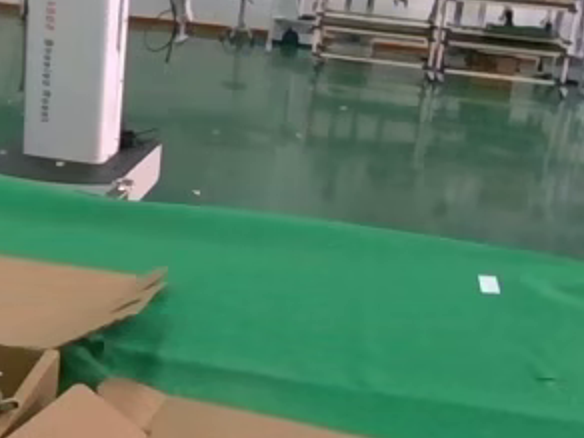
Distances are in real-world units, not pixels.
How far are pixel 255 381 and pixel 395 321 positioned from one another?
0.154 m

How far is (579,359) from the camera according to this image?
617mm

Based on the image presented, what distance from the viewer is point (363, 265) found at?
2.424ft

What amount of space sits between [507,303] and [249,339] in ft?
0.787

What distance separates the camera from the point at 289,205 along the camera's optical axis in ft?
10.727

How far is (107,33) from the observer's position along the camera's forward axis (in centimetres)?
240.1

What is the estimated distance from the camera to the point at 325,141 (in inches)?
164.55

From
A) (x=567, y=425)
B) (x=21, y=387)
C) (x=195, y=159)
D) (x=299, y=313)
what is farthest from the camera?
(x=195, y=159)

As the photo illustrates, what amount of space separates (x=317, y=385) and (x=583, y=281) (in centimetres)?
33.4

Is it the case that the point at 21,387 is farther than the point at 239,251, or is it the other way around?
the point at 239,251

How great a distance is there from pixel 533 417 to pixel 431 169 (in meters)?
3.463

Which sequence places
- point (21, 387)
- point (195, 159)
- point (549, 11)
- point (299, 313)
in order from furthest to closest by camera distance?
point (549, 11)
point (195, 159)
point (299, 313)
point (21, 387)

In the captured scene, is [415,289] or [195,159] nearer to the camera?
[415,289]

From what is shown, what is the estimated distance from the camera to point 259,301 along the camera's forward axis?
0.643 m

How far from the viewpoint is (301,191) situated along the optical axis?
3449 mm

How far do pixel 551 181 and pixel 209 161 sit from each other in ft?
5.484

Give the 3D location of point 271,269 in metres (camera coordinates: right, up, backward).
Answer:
(-0.020, -0.044, -0.705)

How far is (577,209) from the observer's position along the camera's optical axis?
3.616 metres

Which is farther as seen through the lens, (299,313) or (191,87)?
(191,87)

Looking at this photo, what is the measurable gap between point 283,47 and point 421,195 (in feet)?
10.529

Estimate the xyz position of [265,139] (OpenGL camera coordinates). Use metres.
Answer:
(-0.147, 0.422, -4.105)

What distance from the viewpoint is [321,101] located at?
4982 millimetres

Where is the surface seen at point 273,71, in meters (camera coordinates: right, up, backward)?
(-0.144, 1.077, -5.657)
